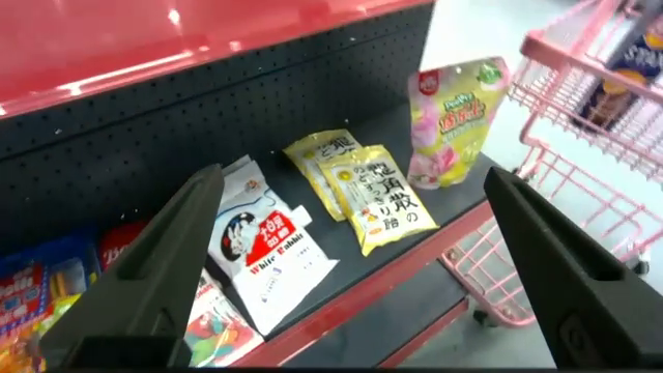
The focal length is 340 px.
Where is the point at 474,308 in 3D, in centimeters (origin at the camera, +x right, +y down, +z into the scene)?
(41.0, 32.0, 95.6)

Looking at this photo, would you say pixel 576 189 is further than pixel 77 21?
Yes

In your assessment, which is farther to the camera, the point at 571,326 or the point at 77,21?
the point at 77,21

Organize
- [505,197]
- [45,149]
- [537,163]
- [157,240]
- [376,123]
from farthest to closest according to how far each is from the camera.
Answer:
[537,163]
[376,123]
[45,149]
[505,197]
[157,240]

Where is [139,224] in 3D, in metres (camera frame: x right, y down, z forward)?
(-0.299, 0.047, 0.537)

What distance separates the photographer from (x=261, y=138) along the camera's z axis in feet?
1.969

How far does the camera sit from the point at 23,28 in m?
0.102

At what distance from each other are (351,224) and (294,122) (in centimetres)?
22.1

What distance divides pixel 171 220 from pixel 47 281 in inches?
18.78

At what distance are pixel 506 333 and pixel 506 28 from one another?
7.257ft

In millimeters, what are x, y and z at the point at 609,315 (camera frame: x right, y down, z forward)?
(58, 25, 71)

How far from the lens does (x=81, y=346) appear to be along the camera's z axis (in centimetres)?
6.3

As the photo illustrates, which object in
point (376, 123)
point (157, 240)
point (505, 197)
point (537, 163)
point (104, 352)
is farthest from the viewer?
point (537, 163)

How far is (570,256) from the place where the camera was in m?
0.086

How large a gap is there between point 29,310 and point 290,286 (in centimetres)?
31.4

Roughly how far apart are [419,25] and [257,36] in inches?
23.98

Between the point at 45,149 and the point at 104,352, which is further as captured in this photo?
the point at 45,149

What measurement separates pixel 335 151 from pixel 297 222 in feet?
0.572

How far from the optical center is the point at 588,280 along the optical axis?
0.079 metres

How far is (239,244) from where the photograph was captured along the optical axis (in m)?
0.466

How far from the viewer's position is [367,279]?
49.2 centimetres

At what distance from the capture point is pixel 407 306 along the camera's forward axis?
0.878m

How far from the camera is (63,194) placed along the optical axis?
1.527 ft
